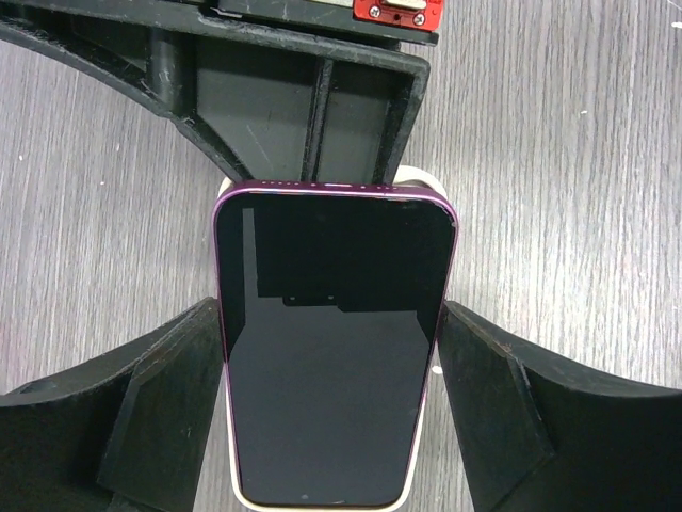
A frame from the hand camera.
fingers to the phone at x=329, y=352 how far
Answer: 1.7 cm
